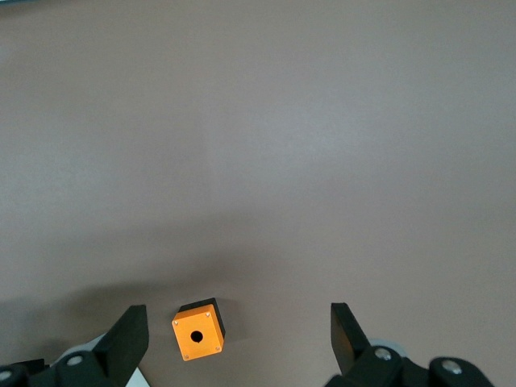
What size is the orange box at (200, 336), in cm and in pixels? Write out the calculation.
True size: about 9.6 cm
Endpoints: (191, 304), (206, 356)
Size in the image = sqrt((206 - 191)^2 + (356 - 304)^2) = 54 px
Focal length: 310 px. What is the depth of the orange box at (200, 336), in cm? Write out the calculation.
Depth = focal length * true size / size in the image = 310 * 9.6 / 54 = 55.1 cm
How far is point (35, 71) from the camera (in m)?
0.572
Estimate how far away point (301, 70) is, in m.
0.569
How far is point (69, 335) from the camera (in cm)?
61.8
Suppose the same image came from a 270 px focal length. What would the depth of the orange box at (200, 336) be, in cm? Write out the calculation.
Depth = focal length * true size / size in the image = 270 * 9.6 / 54 = 48.0 cm
